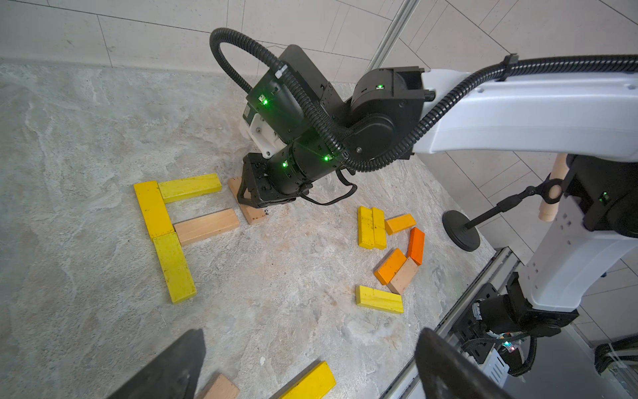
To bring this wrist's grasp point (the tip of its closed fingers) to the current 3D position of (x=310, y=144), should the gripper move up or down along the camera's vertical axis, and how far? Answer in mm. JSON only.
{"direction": "up", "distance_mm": 118}

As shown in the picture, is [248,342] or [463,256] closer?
[248,342]

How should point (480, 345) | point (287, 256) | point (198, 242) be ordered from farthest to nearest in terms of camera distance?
point (480, 345) > point (287, 256) > point (198, 242)

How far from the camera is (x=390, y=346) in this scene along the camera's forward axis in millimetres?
362

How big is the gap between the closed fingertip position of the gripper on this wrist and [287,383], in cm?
24.4

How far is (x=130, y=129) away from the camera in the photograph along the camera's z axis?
364mm

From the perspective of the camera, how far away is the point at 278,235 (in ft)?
1.240

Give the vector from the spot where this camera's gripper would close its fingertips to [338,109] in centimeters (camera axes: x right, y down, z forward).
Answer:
(2.9, -14.8, 13.8)

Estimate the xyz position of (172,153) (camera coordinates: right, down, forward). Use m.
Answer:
(-0.230, -0.087, 0.373)

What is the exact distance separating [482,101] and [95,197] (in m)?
0.451

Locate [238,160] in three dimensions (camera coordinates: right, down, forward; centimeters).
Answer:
(-13.6, -8.5, 42.2)

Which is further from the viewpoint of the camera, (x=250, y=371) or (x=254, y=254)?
(x=254, y=254)

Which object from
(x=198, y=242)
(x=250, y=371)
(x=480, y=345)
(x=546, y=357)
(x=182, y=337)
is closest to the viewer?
(x=182, y=337)

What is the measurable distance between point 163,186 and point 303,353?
0.996 feet

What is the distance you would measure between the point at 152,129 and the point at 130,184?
0.111 m

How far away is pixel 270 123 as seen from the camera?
0.237 metres

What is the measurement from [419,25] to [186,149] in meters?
0.793

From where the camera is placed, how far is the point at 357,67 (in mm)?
813

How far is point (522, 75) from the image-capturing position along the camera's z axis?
0.181 meters

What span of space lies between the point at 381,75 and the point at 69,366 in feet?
1.320

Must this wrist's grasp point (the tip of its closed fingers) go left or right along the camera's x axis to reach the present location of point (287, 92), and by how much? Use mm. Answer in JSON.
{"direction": "left", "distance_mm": 22}

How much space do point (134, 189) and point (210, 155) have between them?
12.7 centimetres

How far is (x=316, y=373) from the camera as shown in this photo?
0.295 metres

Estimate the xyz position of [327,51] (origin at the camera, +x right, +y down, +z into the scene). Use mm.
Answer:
(55, -464, 699)

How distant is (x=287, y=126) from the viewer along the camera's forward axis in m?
0.236

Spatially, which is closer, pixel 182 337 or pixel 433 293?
pixel 182 337

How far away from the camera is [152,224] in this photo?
30.1cm
